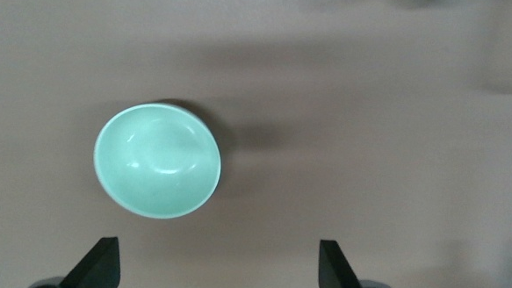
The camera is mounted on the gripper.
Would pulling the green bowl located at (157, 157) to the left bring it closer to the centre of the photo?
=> No.
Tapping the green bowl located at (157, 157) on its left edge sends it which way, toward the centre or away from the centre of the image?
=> Toward the centre.
